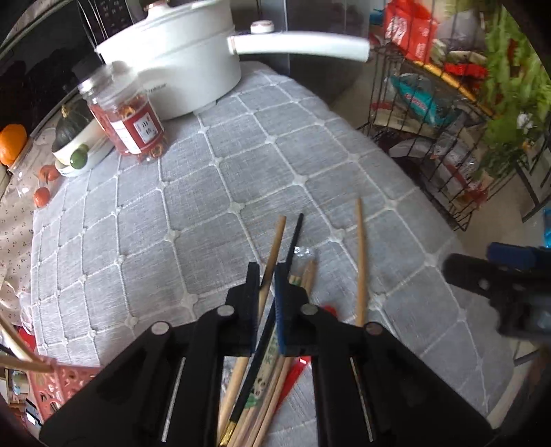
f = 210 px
Prompt: Where along the depth axis is pixel <393, 153>, counting from the camera? In cm, please. Number only.
Response: 33.1

Prompt: From pixel <344, 303>, how far is pixel <422, 248>? In cm, please. Number only.
Response: 9.5

Prompt: depth check: pixel <422, 248> beyond pixel <210, 144>? Yes or no?
Response: no

Prompt: distance camera pixel <156, 74>
In cm, please. Number only.
Response: 20.2

Prompt: Judging by depth only, is pixel <344, 303> nearer to the viewer than pixel <184, 56>? Yes or no?
Response: yes

Prompt: the depth at pixel <168, 192>? In cm, please. Number only.
Response: 22.4

Prompt: What is the true 3D distance from pixel <156, 74> to pixel <184, 56>? In cm, please. Number only.
Response: 4.4

